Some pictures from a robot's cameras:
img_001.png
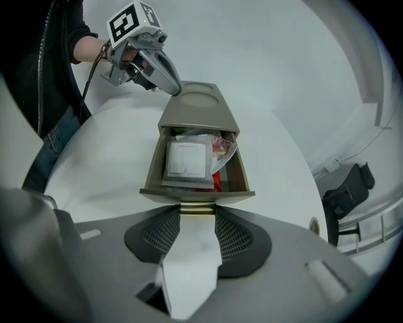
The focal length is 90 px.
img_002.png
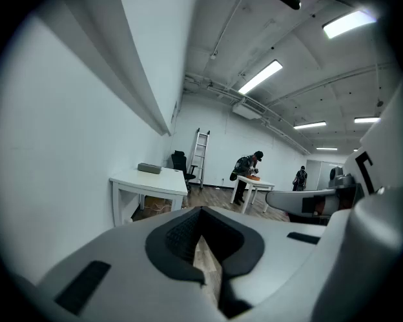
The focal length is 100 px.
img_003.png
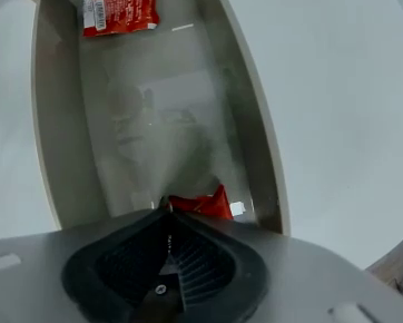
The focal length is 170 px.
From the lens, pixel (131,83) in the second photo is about 53.0cm away.
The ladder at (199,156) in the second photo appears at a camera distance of 316.7cm.
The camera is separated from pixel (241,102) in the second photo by 273.9cm.
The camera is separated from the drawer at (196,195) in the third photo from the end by 8.9cm.
